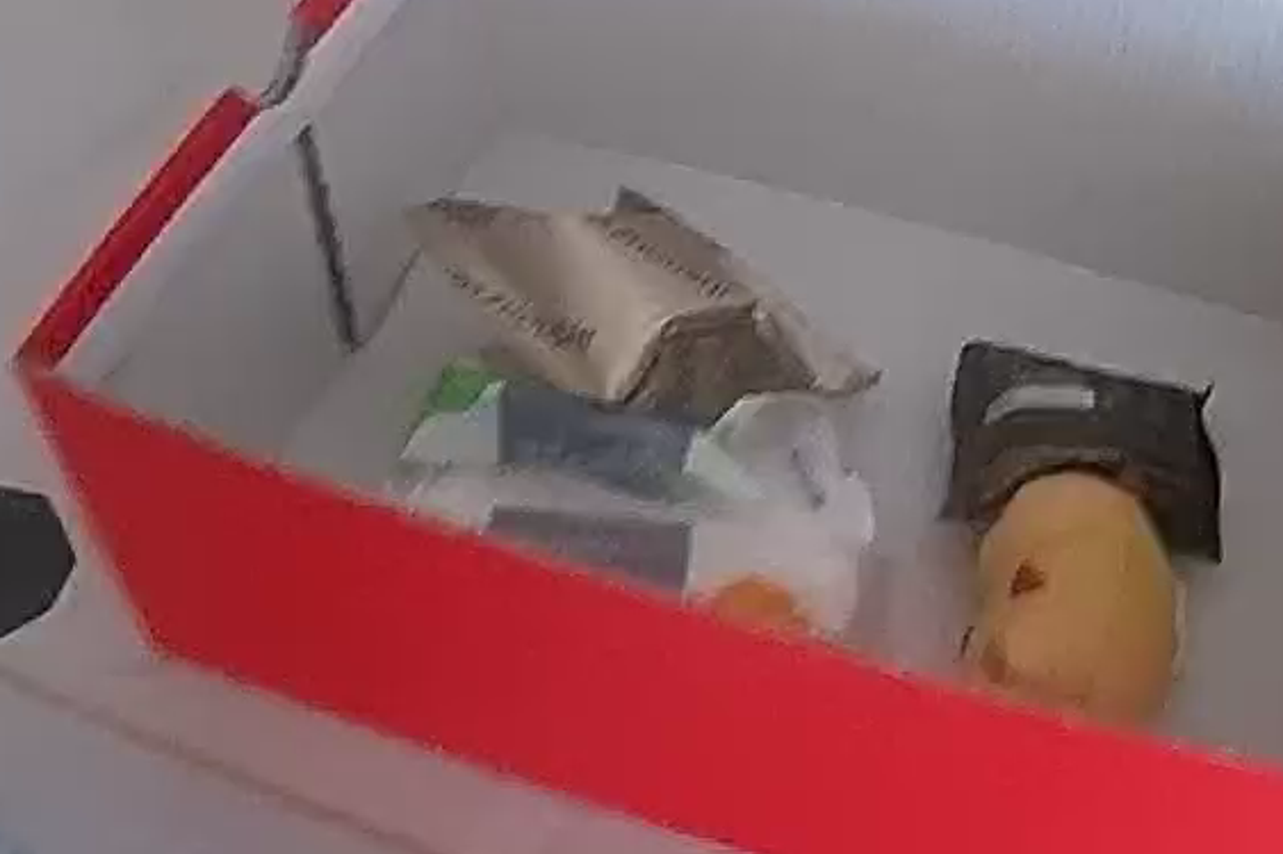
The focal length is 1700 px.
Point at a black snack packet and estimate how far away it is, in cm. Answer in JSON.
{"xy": [1024, 413], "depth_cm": 40.7}
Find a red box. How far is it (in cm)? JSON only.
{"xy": [937, 115], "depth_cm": 45.2}
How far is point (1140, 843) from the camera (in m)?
0.30
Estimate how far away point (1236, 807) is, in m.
0.28
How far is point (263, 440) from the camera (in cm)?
41.1
